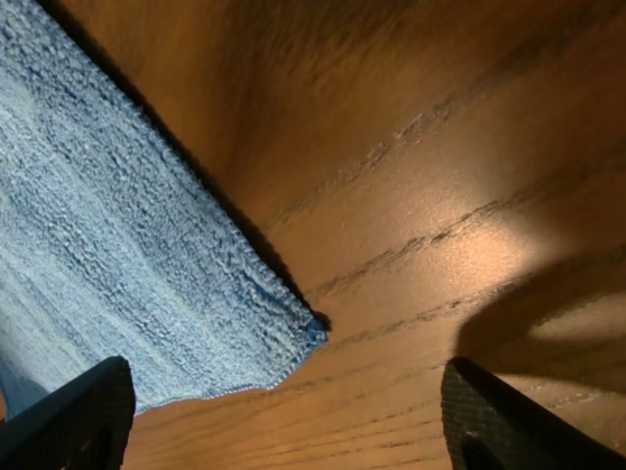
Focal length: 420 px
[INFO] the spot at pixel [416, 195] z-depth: 8.3 cm.
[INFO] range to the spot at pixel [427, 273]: 9.1 cm.
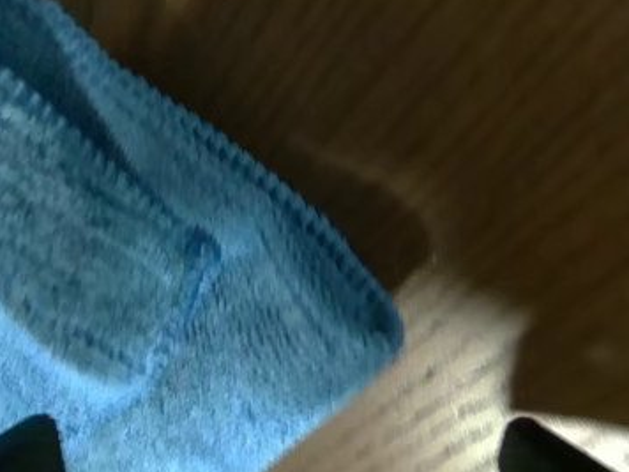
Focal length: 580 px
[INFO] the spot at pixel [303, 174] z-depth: 10.6 cm.
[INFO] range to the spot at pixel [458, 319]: 10.4 cm.
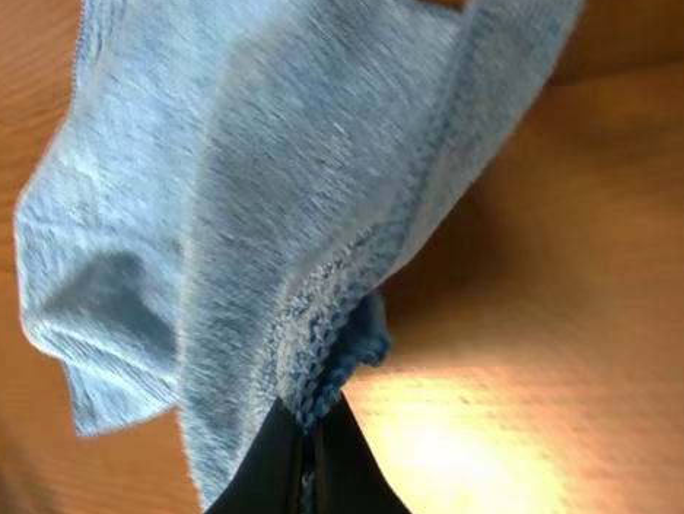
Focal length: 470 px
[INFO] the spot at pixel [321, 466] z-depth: 6.5 cm.
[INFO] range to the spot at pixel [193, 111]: 21.0 cm.
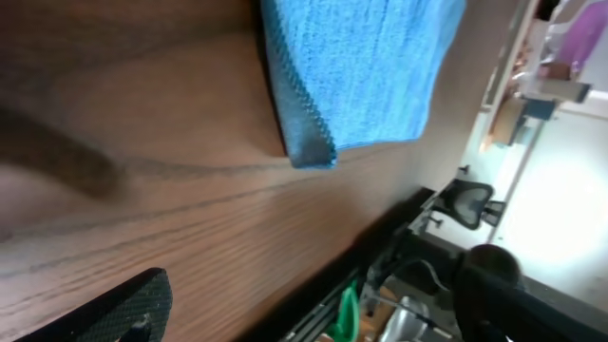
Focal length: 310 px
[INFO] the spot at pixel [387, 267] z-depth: 38.4 cm.
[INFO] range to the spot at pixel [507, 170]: 327.3 cm.
